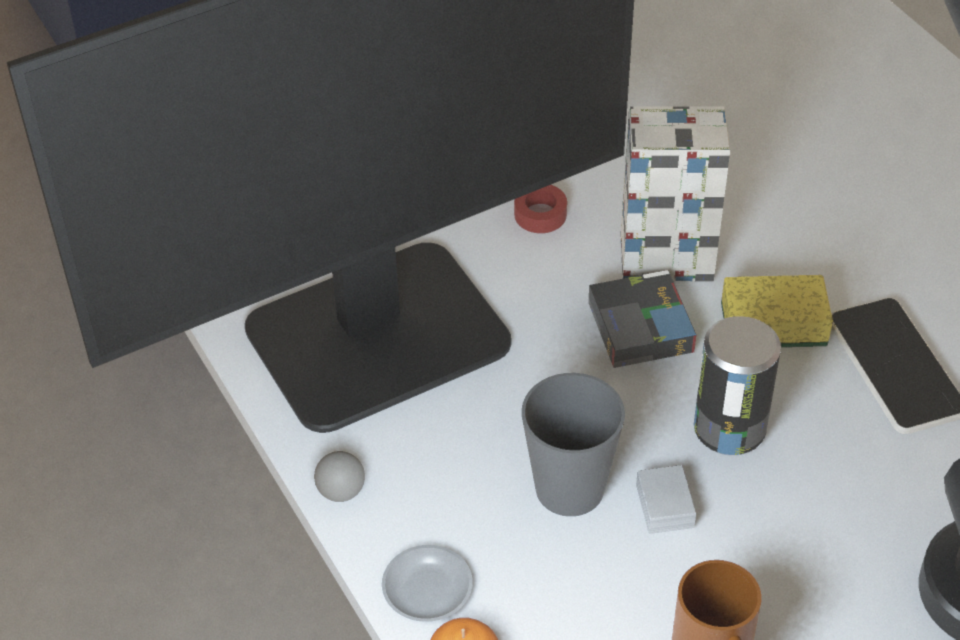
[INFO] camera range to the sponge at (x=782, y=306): 164 centimeters
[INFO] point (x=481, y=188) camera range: 160 centimeters
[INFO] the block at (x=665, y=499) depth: 151 centimeters
